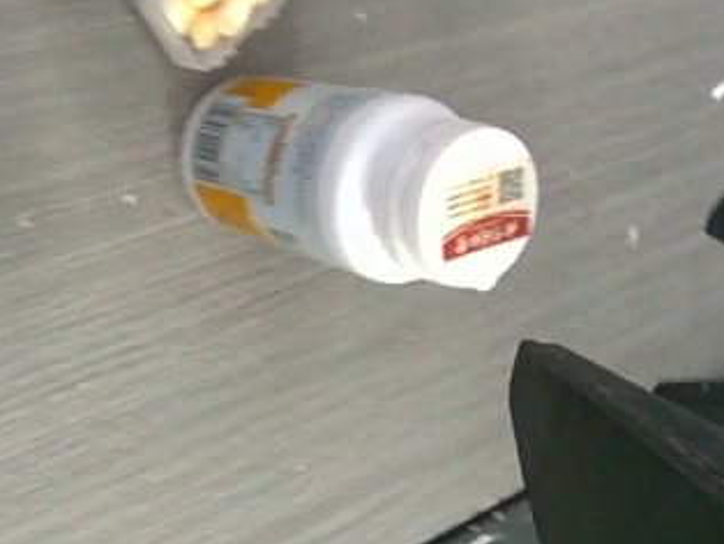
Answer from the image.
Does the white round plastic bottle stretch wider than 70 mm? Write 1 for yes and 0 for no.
0
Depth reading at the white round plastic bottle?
246 mm
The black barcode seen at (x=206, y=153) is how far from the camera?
299 mm
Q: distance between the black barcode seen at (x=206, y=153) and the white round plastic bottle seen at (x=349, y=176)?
65 mm
